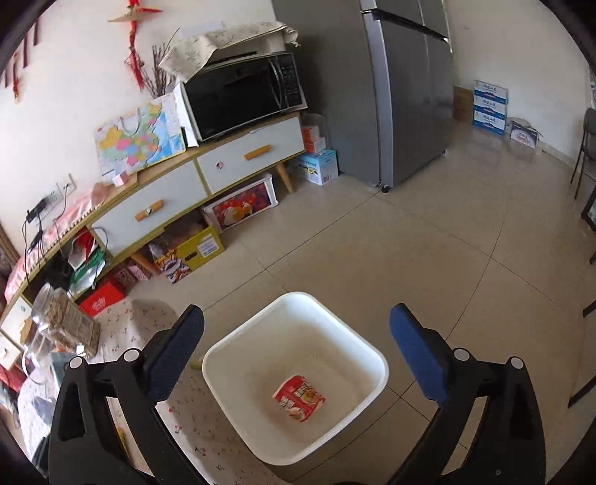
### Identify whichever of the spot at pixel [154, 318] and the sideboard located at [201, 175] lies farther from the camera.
the sideboard located at [201, 175]

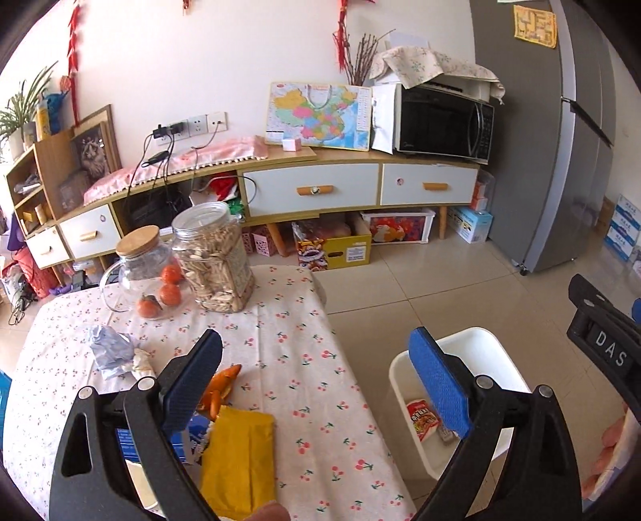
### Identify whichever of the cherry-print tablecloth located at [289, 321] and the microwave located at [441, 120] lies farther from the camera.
the microwave

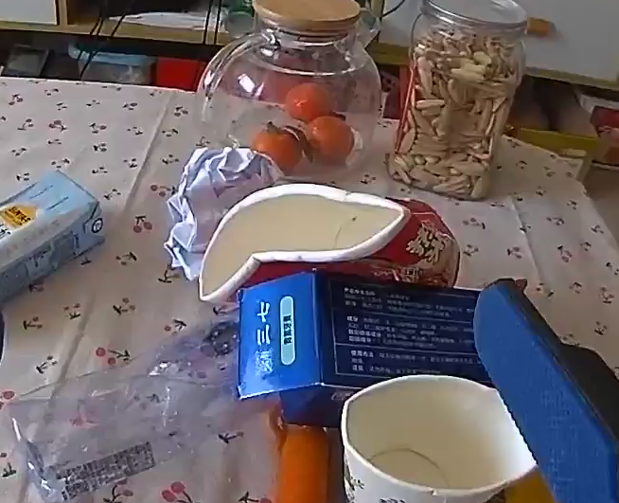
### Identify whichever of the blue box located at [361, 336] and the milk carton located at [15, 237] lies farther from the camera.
the milk carton

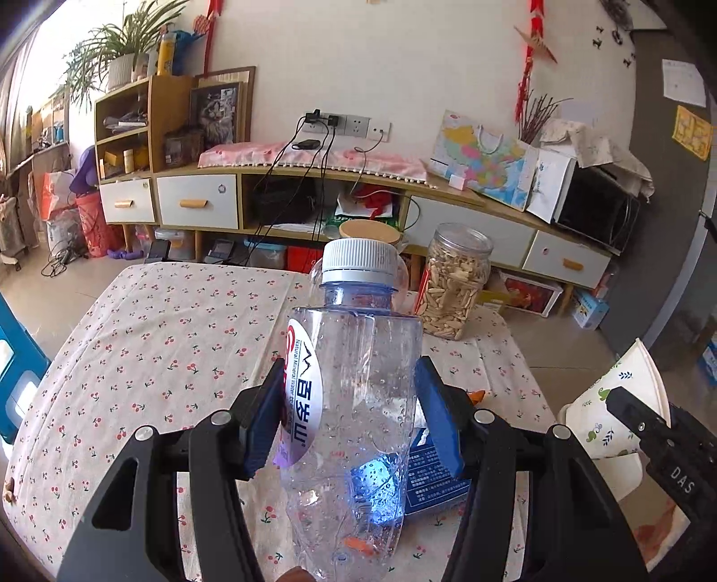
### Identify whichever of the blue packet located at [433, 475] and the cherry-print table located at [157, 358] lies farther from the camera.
the cherry-print table

